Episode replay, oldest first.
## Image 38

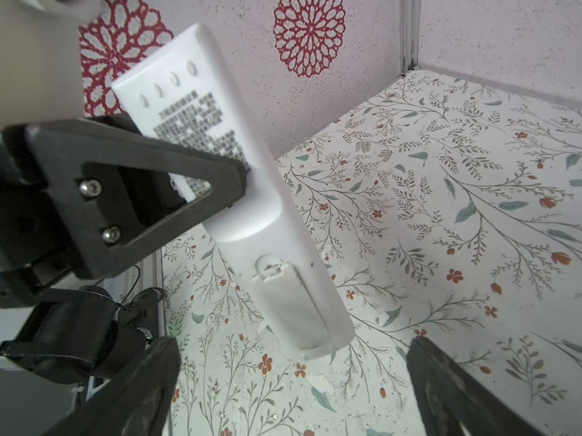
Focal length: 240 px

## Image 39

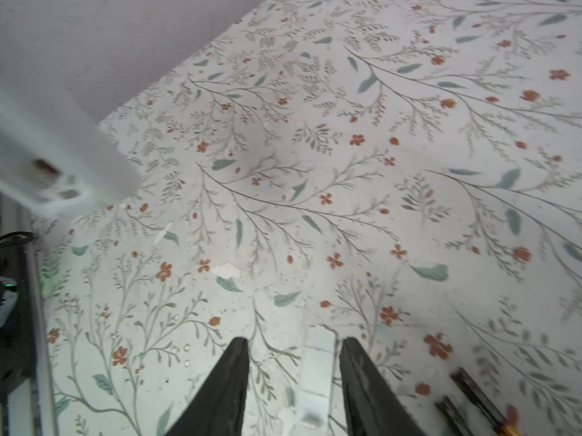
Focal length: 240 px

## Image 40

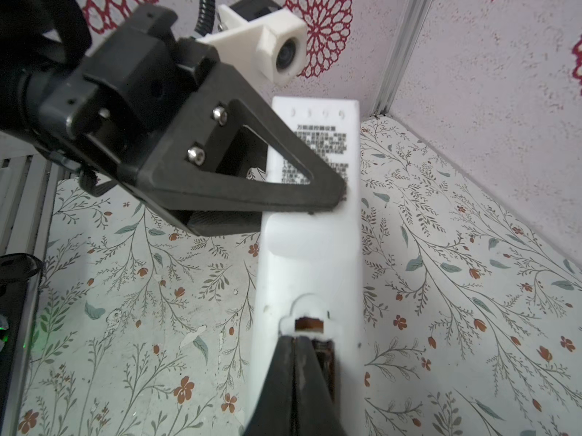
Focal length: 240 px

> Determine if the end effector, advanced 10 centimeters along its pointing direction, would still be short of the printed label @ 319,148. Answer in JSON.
{"estimate": false}
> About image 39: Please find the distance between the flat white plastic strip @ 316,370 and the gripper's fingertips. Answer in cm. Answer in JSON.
{"estimate_cm": 10.8}
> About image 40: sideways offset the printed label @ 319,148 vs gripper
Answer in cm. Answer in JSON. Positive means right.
{"right_cm": 1.5}
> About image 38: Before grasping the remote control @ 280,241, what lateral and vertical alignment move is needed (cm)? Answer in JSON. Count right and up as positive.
{"right_cm": -0.6, "up_cm": 1.7}
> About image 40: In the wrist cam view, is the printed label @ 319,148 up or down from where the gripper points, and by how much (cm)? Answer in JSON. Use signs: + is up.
{"up_cm": 5.9}
